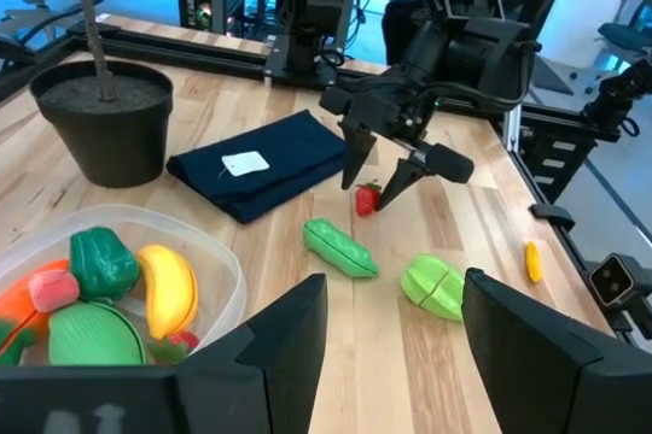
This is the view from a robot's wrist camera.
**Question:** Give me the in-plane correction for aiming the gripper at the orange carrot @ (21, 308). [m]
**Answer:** Left: 0.235 metres and down: 0.088 metres

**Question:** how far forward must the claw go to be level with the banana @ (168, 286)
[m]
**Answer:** Approx. 0.168 metres

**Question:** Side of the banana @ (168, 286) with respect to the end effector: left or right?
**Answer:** Left

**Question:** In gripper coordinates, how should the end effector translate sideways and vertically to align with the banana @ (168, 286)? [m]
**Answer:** Left: 0.156 metres and down: 0.094 metres

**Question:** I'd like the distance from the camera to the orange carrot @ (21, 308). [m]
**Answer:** Approx. 0.259 metres

